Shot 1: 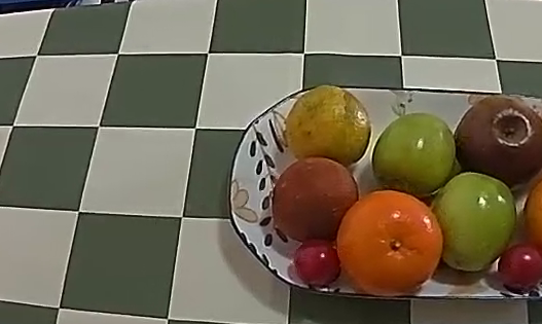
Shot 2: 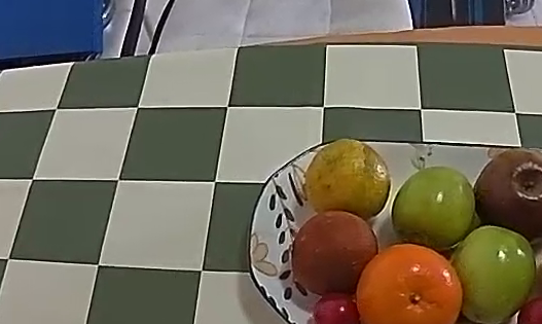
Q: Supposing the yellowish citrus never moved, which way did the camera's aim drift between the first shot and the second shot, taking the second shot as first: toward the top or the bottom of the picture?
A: The bottom
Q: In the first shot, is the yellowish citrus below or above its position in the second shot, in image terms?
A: Above
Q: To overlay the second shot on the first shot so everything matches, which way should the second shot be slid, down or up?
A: Up
